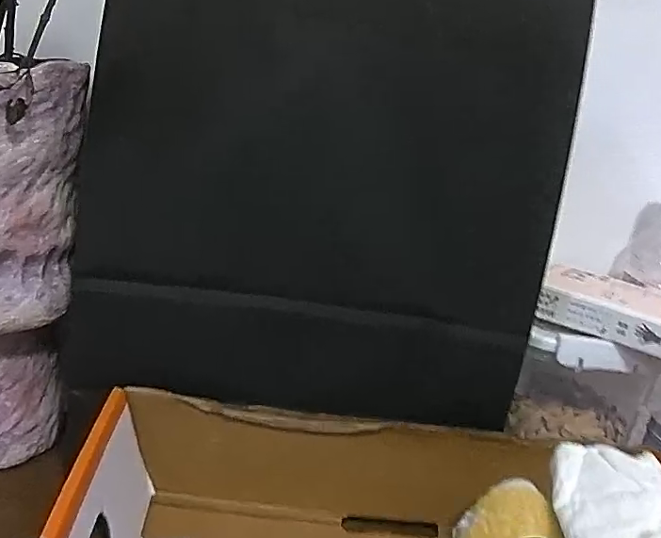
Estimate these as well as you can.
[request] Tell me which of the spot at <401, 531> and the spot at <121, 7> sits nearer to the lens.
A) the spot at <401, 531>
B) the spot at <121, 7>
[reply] B) the spot at <121, 7>
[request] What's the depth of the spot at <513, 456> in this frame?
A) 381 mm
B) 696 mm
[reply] A) 381 mm
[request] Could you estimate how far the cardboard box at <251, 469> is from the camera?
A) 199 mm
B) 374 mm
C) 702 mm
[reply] B) 374 mm
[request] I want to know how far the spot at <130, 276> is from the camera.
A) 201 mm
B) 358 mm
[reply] B) 358 mm
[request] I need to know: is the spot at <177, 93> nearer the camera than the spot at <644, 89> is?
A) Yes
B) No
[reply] A) Yes
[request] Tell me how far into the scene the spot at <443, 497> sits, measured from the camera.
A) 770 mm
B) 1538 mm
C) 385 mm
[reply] C) 385 mm
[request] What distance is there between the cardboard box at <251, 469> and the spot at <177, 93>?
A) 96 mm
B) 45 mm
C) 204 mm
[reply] C) 204 mm
